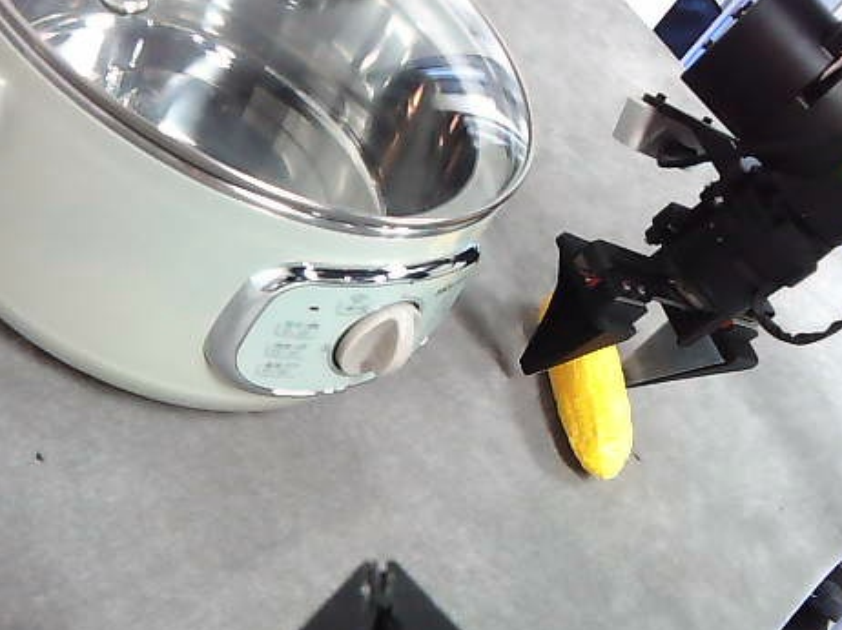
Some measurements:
(1) When the lid is spotted before the corn during a straight side-to-side glance across the photo, toward which side, left or right, is the glance moving?
Solution: right
(2) If the image were rotated by 180 degrees, would the lid lie to the left or right of the corn?
Solution: right
(3) If the picture loses rows of pixels from its bottom, does the lid outlast the corn?
Solution: yes
